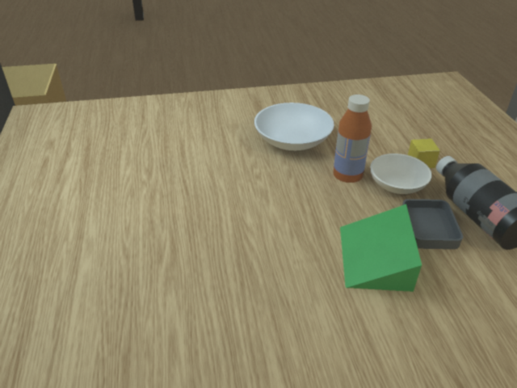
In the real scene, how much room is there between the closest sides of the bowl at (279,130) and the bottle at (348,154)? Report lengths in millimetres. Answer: 39
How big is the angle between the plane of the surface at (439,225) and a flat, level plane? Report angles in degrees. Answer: 0
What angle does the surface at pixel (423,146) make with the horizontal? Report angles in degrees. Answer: 1
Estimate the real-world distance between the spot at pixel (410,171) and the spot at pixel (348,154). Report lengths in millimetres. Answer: 119
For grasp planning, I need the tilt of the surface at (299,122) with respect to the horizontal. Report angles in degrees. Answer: 36
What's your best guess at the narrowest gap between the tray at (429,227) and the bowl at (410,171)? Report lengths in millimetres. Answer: 14
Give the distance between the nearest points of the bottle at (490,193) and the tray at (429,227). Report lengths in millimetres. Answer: 8
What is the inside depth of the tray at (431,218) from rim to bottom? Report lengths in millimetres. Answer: 14
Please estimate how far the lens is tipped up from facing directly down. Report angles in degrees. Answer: 51
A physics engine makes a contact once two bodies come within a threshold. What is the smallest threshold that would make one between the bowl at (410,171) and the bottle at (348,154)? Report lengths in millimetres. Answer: 9
